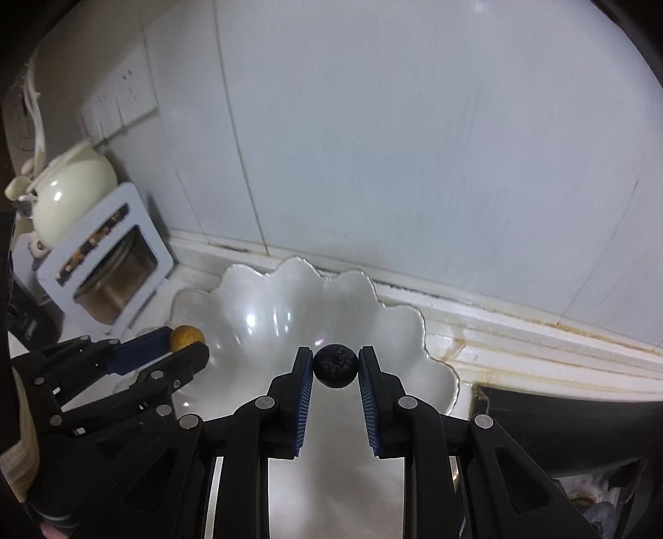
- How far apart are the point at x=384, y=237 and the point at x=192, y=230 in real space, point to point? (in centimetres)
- Approximately 26.7 centimetres
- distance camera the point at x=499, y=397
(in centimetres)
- Approximately 19.7 centimetres
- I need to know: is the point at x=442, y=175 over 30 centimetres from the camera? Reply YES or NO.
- NO
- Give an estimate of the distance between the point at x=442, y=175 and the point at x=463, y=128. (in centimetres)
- Approximately 3.8 centimetres
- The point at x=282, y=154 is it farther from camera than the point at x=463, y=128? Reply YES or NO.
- YES
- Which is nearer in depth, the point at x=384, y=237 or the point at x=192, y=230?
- The point at x=384, y=237
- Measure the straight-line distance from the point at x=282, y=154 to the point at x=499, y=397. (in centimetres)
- Approximately 30.1 centimetres
